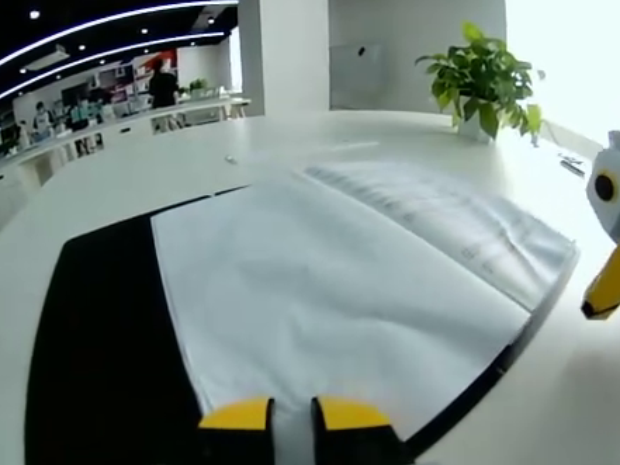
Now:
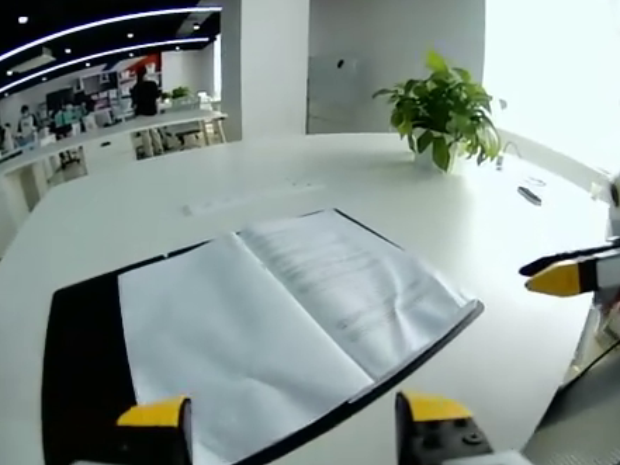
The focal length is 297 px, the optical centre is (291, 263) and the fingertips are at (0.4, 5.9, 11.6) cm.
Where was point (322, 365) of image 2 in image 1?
[465, 299]
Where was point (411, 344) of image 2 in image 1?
[544, 277]
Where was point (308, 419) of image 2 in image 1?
[476, 369]
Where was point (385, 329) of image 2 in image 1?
[513, 261]
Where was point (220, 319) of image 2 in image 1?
[308, 250]
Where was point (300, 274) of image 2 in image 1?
[395, 204]
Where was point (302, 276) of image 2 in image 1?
[399, 206]
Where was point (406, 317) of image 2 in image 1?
[524, 250]
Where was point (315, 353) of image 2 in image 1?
[451, 284]
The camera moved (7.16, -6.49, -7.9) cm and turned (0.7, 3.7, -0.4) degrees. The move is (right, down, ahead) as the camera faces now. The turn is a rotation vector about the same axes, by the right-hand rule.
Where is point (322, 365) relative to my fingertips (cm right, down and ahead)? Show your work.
Same point in image 1: (465, 299)
Lens distortion: too large to triangulate
Estimated depth ~ 24.6 cm
Right of the camera ~ 2.7 cm
Down from the camera ~ 8.9 cm
Offset = (right, down, depth) - fingertips = (2.7, 8.9, 24.6) - (0.4, 5.9, 11.6) = (2.3, 3.0, 13.0) cm
Would closing now pinch that exact spot? no
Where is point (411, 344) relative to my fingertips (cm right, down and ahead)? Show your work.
Same point in image 1: (544, 277)
Lens distortion: too large to triangulate
Estimated depth ~ 25.9 cm
Right of the camera ~ 11.4 cm
Down from the camera ~ 7.7 cm
Offset = (right, down, depth) - fingertips = (11.4, 7.7, 25.9) - (0.4, 5.9, 11.6) = (11.0, 1.8, 14.3) cm
Would closing now pinch that exact spot? no
